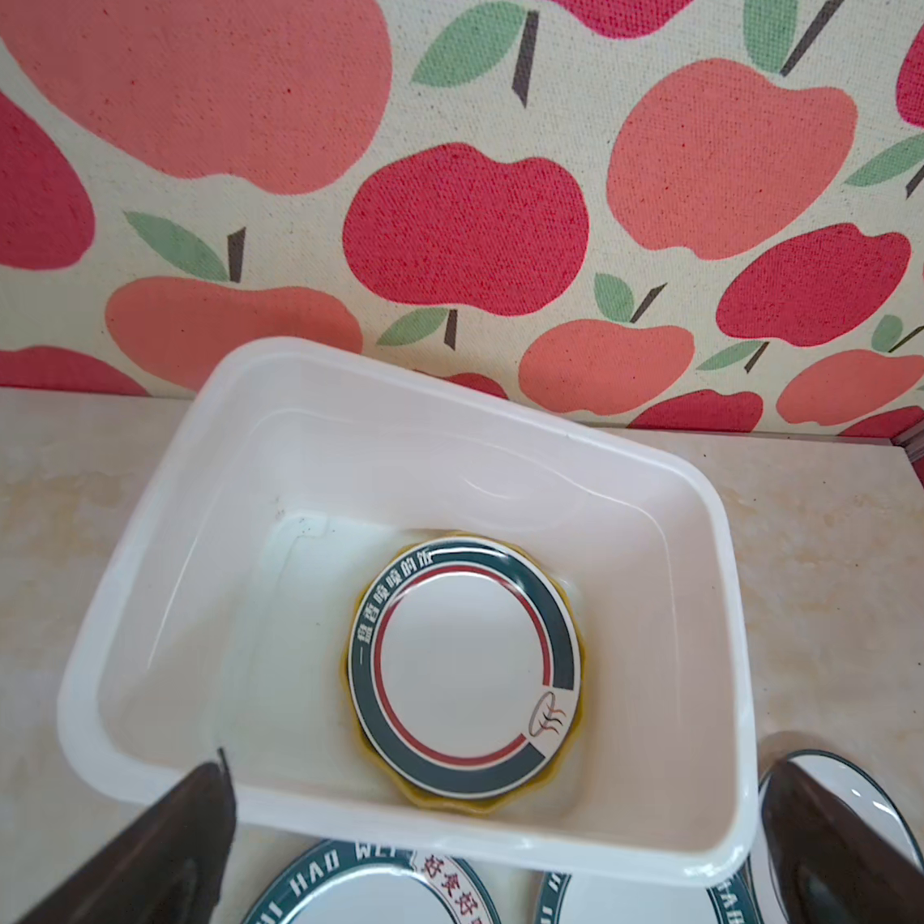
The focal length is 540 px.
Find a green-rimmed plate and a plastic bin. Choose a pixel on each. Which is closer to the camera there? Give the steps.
Green-rimmed plate: pixel (462, 666), depth ≈ 42.1 cm
Plastic bin: pixel (134, 641), depth ≈ 24.6 cm
Comparison: 24.6 < 42.1
Answer: plastic bin
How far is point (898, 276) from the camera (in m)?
0.520
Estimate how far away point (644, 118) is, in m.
0.355
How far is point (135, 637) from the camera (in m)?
0.248
